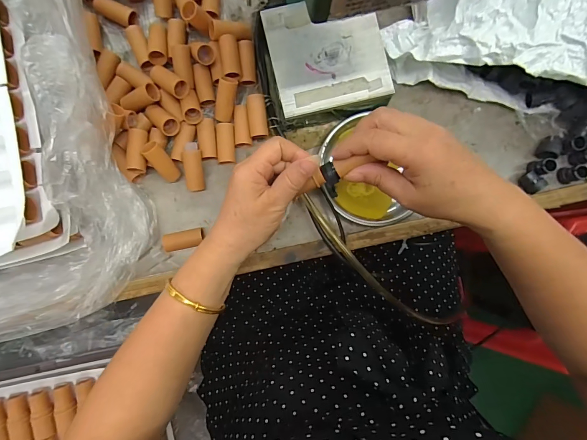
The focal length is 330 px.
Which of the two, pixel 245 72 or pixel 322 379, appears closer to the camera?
pixel 322 379

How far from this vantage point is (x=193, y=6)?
35.1 cm

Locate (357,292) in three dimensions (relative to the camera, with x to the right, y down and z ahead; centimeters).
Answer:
(9.3, 10.7, 48.3)

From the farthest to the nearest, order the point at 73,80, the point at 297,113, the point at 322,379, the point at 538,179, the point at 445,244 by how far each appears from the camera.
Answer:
the point at 445,244
the point at 538,179
the point at 297,113
the point at 322,379
the point at 73,80

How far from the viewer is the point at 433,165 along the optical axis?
0.796 ft

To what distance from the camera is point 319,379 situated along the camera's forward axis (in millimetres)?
316

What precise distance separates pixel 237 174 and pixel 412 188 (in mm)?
143

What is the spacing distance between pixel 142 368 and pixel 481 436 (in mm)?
246

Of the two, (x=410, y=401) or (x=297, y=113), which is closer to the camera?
(x=410, y=401)

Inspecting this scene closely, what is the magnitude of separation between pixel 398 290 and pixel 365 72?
0.941 feet

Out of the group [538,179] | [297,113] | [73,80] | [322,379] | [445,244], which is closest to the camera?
[73,80]

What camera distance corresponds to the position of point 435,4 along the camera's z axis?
0.380m

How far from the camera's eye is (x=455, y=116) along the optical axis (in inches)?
16.26

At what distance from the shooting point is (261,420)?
308mm

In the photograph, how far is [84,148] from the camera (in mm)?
282

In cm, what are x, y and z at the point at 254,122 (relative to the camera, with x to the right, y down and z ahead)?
(-4.6, -11.2, 37.3)

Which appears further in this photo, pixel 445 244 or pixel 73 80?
pixel 445 244

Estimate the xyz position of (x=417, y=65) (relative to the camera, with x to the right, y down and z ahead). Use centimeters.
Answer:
(14.7, -18.4, 39.6)

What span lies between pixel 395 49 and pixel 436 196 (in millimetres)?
223

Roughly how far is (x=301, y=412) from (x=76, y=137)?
31.0cm

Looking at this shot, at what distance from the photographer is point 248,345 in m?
0.431

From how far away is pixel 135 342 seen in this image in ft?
0.884

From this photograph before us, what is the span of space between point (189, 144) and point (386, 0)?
0.239 m
